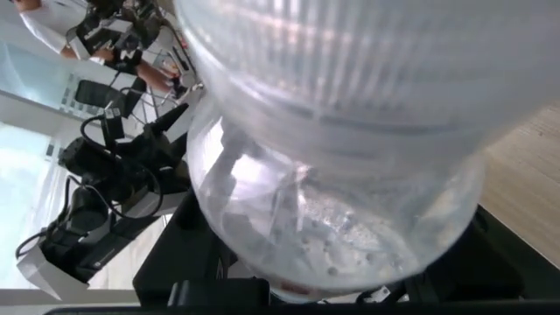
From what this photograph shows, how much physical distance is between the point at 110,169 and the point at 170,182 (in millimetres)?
99

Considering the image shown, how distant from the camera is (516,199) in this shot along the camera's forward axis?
33.6 centimetres

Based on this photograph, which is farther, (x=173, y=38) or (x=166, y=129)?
(x=173, y=38)

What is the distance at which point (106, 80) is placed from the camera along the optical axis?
9.584 ft

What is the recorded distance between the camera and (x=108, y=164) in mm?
468

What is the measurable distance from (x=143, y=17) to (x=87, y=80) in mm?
1696

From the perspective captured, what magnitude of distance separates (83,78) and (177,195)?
314.2cm

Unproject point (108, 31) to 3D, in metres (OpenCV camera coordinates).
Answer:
(-0.870, -0.646, 1.453)

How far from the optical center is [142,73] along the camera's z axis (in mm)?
2818

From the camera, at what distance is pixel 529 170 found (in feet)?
1.109

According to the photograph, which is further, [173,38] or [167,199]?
[173,38]

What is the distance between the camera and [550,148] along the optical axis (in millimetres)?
333

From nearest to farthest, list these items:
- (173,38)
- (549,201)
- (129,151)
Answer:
(549,201) → (129,151) → (173,38)

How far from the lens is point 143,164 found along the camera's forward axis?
1.625 ft

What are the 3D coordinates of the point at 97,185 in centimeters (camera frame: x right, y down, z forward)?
(-30.2, 4.7, 47.3)

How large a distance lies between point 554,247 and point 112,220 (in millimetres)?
632

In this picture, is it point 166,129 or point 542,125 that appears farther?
point 166,129

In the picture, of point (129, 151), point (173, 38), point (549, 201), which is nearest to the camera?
point (549, 201)

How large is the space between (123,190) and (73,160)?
8.9cm

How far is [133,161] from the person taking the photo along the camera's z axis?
1.585ft

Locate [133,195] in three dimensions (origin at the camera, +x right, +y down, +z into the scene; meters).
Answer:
(-0.256, 0.068, 0.501)

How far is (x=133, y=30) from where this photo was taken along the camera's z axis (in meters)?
1.497

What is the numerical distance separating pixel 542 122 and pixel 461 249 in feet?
1.310
